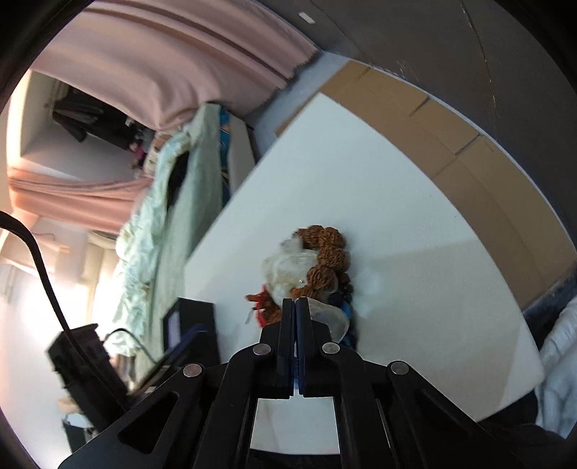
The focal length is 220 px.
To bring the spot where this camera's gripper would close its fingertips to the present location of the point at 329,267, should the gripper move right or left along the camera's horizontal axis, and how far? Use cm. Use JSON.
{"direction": "right", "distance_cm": 2.5}

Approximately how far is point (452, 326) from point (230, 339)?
9.75 inches

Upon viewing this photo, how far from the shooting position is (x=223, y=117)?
1187 mm

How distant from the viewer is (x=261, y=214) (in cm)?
27.5

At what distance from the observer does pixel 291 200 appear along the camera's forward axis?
0.772 feet

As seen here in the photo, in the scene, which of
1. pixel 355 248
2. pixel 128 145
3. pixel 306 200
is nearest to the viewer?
pixel 355 248

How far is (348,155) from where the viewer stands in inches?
7.36

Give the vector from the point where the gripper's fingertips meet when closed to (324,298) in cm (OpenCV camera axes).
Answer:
(2.2, -0.2, 2.1)

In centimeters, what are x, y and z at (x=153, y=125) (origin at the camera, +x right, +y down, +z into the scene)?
(-100.0, -88.9, 119.1)

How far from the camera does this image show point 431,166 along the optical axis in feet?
1.713

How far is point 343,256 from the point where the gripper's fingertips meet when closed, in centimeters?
5.5

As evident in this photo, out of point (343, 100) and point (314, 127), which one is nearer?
point (314, 127)

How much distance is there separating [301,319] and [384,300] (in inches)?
2.65

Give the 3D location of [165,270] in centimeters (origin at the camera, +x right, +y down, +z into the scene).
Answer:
(-39.6, 7.0, 61.7)

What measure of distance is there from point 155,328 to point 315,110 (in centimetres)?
73.0

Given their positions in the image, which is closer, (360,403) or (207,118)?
(360,403)

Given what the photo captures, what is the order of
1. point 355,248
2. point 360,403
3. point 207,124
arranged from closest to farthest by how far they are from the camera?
point 360,403 < point 355,248 < point 207,124

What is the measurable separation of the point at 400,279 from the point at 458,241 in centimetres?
4.5

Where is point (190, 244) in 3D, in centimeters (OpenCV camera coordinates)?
(-25.9, -1.0, 53.0)

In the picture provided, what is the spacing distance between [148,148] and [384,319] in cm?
256.5

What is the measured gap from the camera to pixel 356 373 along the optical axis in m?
0.064

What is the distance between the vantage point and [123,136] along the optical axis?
1546 mm

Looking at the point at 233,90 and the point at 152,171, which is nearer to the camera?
the point at 233,90

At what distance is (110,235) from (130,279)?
178.3 cm

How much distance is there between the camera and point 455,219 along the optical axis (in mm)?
107

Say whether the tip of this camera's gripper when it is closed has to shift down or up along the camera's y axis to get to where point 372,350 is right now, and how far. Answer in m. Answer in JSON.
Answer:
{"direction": "down", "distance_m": 0.032}

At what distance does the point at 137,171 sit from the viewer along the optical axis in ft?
5.912
